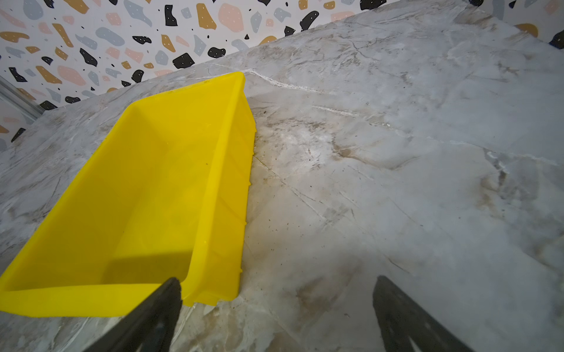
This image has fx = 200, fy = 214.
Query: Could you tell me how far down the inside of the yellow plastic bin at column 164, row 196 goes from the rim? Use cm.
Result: 7.0 centimeters
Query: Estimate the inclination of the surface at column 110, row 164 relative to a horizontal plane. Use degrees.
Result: 86°
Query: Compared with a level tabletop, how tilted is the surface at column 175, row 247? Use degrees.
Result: 3°
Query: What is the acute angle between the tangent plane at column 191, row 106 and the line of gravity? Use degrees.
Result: 4°
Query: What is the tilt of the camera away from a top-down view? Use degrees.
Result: 39°
